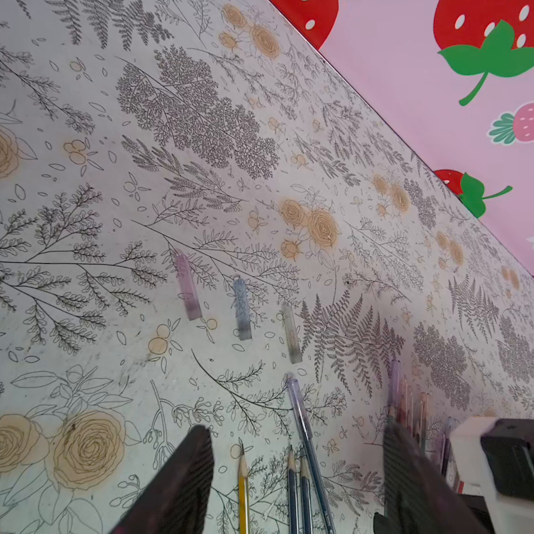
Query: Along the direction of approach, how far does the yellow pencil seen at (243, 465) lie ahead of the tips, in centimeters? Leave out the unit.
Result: 8.5
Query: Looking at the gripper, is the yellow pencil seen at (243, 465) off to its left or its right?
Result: left
